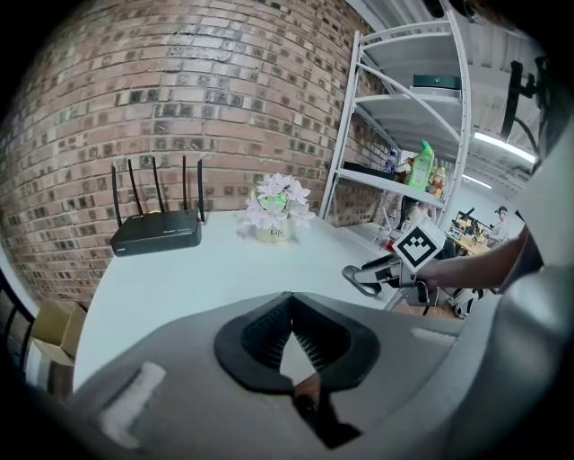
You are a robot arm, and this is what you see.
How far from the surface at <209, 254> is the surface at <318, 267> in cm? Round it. 29 centimetres
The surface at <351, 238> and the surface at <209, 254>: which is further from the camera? the surface at <351, 238>
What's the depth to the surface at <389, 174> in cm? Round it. 55 centimetres
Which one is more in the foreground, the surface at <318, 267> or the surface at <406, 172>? the surface at <318, 267>
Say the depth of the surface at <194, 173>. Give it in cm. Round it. 44 centimetres
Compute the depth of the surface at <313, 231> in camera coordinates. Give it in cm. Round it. 54 centimetres
